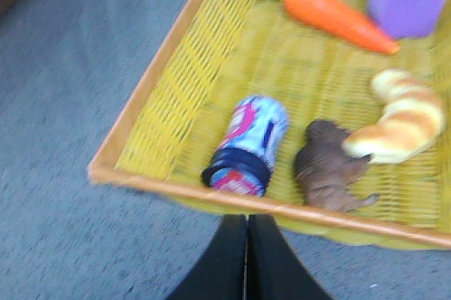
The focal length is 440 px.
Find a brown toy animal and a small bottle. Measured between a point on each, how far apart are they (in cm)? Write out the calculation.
Brown toy animal: pixel (324, 171), depth ≈ 34.2 cm
Small bottle: pixel (240, 169), depth ≈ 31.4 cm
Difference in the image plane ≈ 6.4 cm
Depth difference = 34.2 - 31.4 = 2.8 cm
Distance = sqrt(difference in the image plane^2 + depth difference^2) = sqrt(6.4^2 + 2.8^2) = 7.0 cm
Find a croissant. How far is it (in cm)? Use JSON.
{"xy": [410, 124], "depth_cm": 36.3}
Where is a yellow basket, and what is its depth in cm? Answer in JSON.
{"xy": [232, 47], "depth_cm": 48.0}
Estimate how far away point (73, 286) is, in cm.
31.3
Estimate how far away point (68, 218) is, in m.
0.349
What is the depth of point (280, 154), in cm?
38.2
